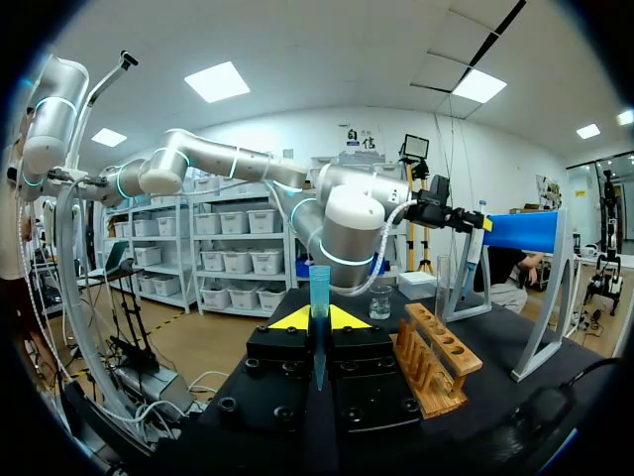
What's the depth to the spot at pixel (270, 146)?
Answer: 2.56 m.
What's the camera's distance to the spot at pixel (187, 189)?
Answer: 2.17 m.
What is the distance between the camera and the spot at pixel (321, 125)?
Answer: 2.52 m.
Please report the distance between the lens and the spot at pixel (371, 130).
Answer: 2.47 m.
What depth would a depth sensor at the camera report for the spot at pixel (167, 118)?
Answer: 2.11 m.
